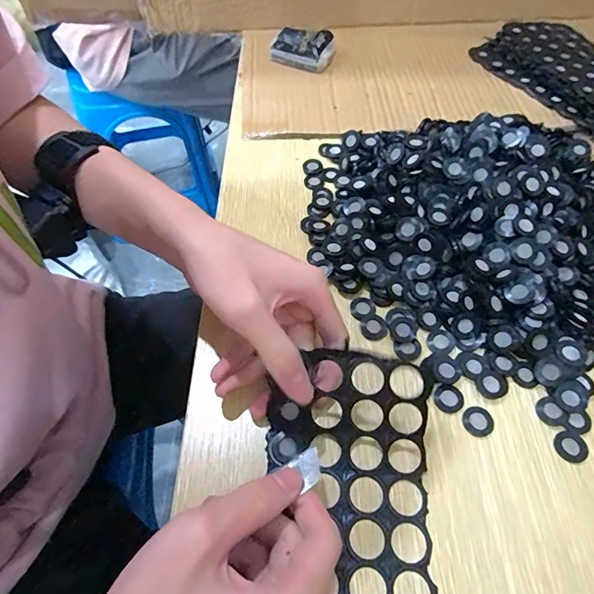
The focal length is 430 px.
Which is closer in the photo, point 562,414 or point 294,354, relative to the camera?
point 294,354

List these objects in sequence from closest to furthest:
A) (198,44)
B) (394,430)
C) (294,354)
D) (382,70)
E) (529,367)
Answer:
(294,354), (394,430), (529,367), (382,70), (198,44)

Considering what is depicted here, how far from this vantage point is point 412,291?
0.318 metres

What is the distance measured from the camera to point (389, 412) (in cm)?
25.3

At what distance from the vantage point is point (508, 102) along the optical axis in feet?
1.535

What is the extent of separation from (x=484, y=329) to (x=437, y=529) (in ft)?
0.434

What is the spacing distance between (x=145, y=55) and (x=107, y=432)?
0.779m

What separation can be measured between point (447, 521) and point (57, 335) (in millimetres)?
271

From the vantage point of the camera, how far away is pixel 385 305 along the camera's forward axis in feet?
1.040

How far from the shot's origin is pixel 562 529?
0.777ft

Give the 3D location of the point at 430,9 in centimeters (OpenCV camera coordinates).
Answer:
(17.3, -37.2, 55.2)

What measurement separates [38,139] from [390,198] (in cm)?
26.8

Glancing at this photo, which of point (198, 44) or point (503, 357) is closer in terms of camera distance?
point (503, 357)

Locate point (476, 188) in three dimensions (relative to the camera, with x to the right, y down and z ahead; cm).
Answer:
(14.0, -8.5, 33.4)

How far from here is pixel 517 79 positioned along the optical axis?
1.587 ft

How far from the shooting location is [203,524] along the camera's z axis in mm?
175

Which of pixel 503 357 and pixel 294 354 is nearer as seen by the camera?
pixel 294 354

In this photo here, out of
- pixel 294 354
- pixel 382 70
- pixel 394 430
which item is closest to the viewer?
pixel 294 354

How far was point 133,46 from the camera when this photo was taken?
2.844 ft

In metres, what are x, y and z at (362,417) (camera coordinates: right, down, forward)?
(0.042, 0.076, 0.271)

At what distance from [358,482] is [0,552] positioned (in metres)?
0.292

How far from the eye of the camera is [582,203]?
34.3cm
